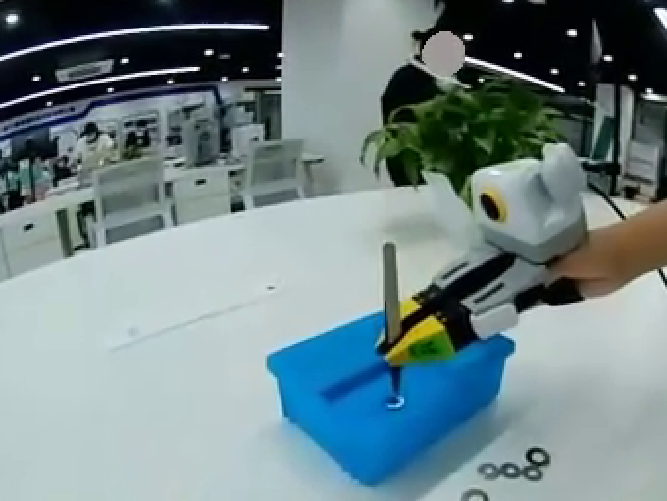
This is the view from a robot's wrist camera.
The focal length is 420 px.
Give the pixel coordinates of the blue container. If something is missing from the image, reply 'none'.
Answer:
(350, 403)
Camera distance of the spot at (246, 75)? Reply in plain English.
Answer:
As far as I can tell, the spot at (246, 75) is 5531 mm from the camera.
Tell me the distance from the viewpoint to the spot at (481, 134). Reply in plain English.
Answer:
From where the picture was taken, the spot at (481, 134) is about 676 mm away.
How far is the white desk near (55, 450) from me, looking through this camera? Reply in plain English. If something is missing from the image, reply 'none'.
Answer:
From the viewpoint of this photo, the white desk near (55, 450) is 268 mm away.
